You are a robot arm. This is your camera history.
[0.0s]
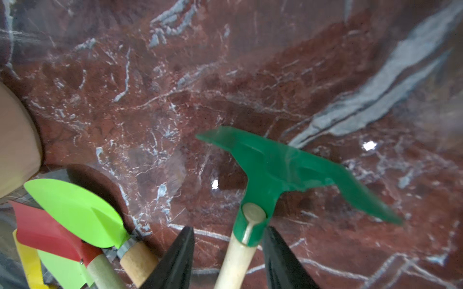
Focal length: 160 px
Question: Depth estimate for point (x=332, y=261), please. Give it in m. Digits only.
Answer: 0.105

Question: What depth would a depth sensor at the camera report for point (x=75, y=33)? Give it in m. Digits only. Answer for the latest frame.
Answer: 0.109

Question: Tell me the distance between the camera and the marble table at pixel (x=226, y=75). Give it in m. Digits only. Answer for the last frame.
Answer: 0.089

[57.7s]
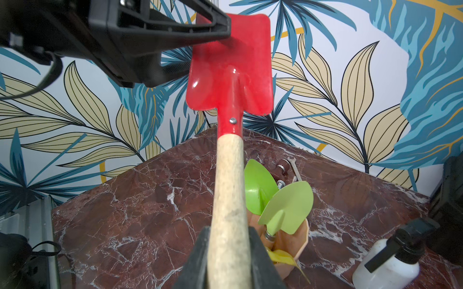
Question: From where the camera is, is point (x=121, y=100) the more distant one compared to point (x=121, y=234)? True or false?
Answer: True

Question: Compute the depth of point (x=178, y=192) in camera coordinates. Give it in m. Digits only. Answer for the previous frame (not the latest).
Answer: 0.126

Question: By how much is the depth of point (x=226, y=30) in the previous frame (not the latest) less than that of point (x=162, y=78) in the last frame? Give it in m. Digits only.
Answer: 0.079

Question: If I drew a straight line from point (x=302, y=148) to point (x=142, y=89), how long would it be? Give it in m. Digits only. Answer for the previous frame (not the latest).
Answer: 0.105

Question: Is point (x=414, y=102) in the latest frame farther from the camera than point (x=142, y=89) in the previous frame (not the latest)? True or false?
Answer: True

